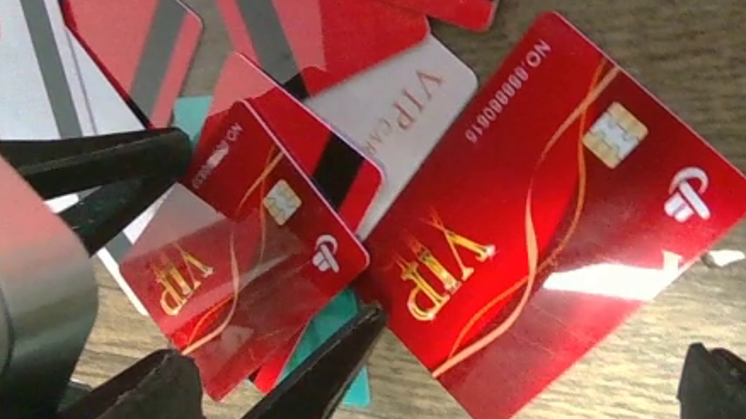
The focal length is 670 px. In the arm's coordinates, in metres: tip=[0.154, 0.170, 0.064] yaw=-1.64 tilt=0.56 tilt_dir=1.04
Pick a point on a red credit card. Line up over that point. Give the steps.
Red credit card: pixel (566, 196)
Going straight down, the gripper lands at: (563, 270)
Error right in the picture: about 0.000 m
Error up in the picture: about 0.017 m
Picture right, in the arm's axes = (cos(yaw), sin(yaw)) = (cos(-1.64), sin(-1.64)) = (-0.069, -0.998)
Picture up, in the arm's axes = (-sin(yaw), cos(yaw)) = (0.998, -0.069)
Move = error right * picture right + error up * picture up = 0.000 * (-0.069, -0.998) + 0.017 * (0.998, -0.069) = (0.017, -0.001) m
New position = tip + move = (0.154, 0.170) + (0.017, -0.001) = (0.171, 0.169) m
Length of the move = sqrt(0.017^2 + (-0.001)^2) = 0.017 m
Lined up before the move (within 0.02 m)? 0.017 < 0.02, so yes
